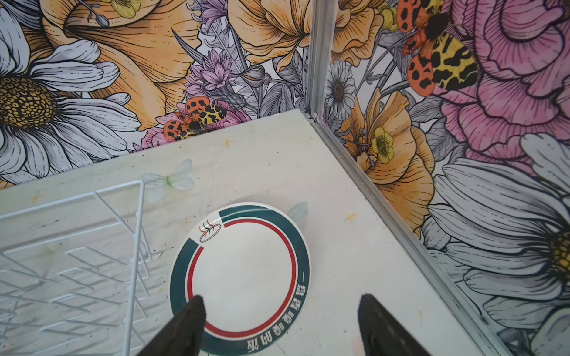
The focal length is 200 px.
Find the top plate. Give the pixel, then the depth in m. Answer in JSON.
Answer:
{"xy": [242, 273], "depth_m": 0.272}

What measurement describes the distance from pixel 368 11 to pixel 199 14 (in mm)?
286

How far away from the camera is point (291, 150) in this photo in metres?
0.45

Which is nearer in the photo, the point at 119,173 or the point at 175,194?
the point at 175,194

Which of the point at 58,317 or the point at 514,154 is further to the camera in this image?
the point at 58,317

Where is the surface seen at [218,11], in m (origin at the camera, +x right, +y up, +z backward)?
(-0.119, 0.277, -0.379)

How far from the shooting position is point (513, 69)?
206 millimetres

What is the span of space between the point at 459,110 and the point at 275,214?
0.27 m

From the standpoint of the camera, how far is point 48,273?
0.29 metres

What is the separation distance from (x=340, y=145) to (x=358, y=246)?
27.5cm

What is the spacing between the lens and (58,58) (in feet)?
1.10

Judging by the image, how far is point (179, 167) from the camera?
42.4 cm

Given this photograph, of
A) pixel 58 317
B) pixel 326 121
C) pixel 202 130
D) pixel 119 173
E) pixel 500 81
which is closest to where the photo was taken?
pixel 500 81

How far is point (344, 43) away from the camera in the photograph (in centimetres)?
42.1

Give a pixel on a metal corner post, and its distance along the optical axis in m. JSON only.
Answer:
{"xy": [318, 60], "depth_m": 0.483}

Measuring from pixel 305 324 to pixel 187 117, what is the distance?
45.9 centimetres

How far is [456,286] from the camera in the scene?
316mm

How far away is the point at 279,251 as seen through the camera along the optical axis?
281 millimetres

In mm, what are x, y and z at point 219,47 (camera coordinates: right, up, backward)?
(-130, 239, -415)
